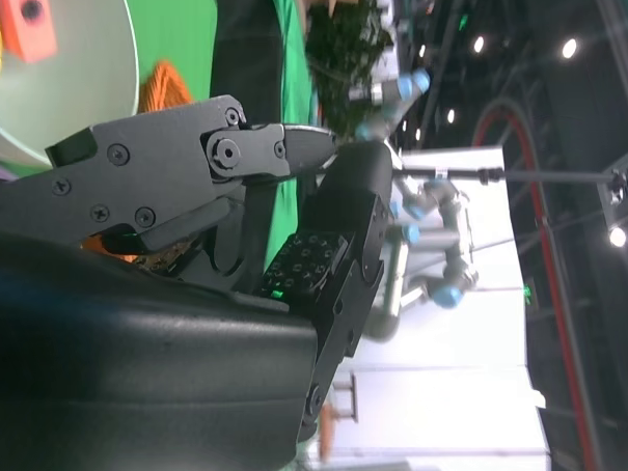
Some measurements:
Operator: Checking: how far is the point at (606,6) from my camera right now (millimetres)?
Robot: Around 2928 mm.
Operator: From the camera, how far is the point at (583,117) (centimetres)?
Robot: Around 338.2 cm.
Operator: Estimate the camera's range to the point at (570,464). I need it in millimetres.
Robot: Around 3918 mm.
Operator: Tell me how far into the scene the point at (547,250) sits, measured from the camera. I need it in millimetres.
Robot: Around 4119 mm.
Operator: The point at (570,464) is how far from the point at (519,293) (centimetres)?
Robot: Around 319.1 cm.
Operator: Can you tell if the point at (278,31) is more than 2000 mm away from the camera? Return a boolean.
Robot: False
